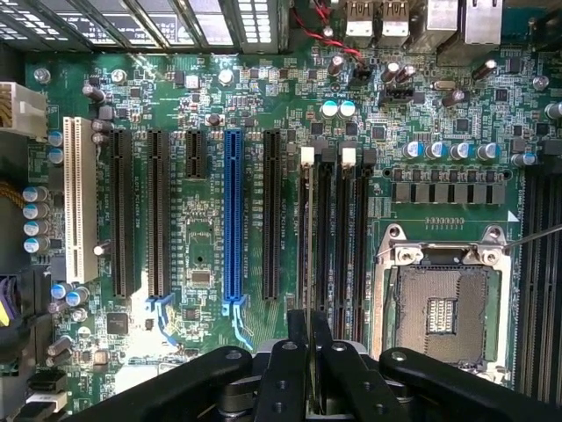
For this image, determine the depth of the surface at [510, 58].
~18.5 centimetres
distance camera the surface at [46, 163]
~18.9 centimetres
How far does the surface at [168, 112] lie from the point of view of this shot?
~18.8 centimetres
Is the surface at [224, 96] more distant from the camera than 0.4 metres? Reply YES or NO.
NO
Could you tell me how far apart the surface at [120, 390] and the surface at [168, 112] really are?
~15.9 centimetres
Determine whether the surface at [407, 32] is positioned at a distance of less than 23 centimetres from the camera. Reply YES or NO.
YES
